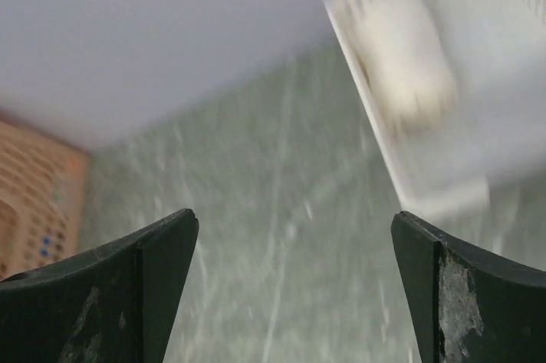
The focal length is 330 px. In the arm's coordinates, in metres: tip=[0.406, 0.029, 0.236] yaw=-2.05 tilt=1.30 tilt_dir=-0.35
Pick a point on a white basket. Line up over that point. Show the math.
White basket: pixel (531, 47)
Going straight down, the gripper lands at: (401, 275)
Offset right in the picture ≈ 0.169 m
Offset up in the picture ≈ 0.231 m
Picture right, in the arm's axes = (cos(yaw), sin(yaw)) = (cos(-2.05), sin(-2.05)) = (-0.461, -0.887)
Picture up, in the arm's axes = (-sin(yaw), cos(yaw)) = (0.887, -0.461)
Move = offset right · picture right + offset up · picture up = 0.169 · (-0.461, -0.887) + 0.231 · (0.887, -0.461) = (0.127, -0.256) m
Goal = tip + move = (0.406, 0.029) + (0.127, -0.256) = (0.533, -0.227) m
Length of the move = √(0.127² + (-0.256)²) = 0.286 m
Lined up before the move (within 0.02 m)? 0.286 ≥ 0.02, so no
